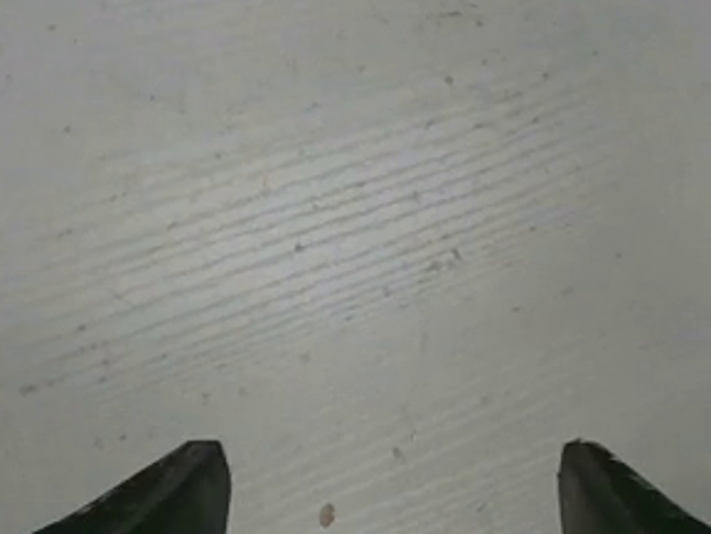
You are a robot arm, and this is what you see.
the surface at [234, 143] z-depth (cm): 25.8
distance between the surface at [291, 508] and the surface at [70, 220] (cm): 9.0
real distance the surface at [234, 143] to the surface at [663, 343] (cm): 13.5
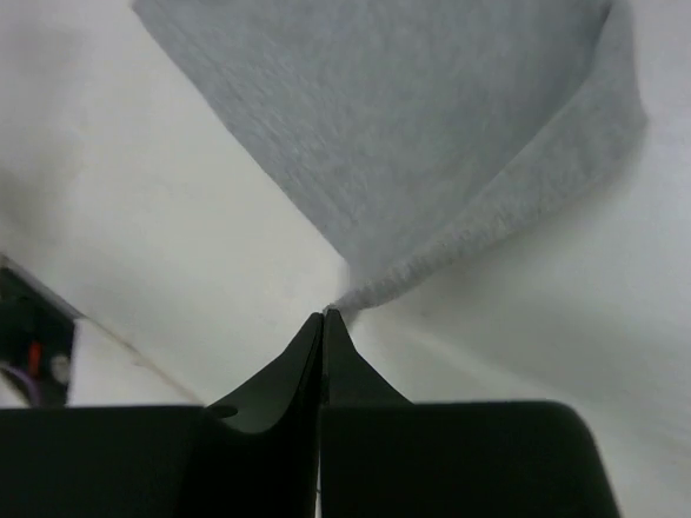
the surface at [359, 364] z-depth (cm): 10.0
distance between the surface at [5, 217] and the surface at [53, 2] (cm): 25.2
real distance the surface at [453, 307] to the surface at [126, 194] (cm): 30.2
